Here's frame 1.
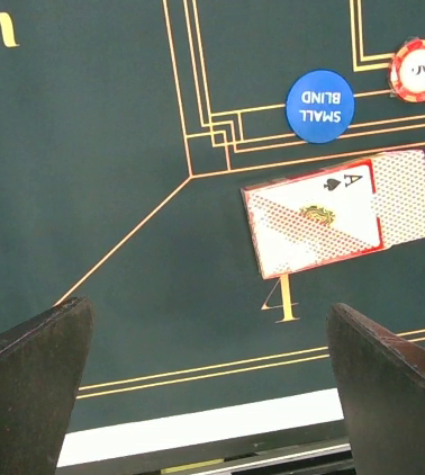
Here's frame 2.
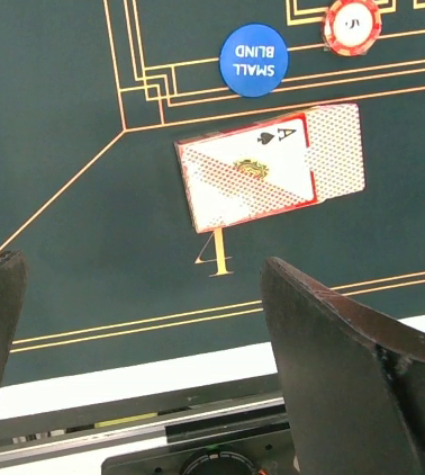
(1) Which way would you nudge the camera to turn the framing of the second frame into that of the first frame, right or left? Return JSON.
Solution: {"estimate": "left"}
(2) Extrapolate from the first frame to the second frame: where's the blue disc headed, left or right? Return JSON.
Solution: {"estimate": "left"}
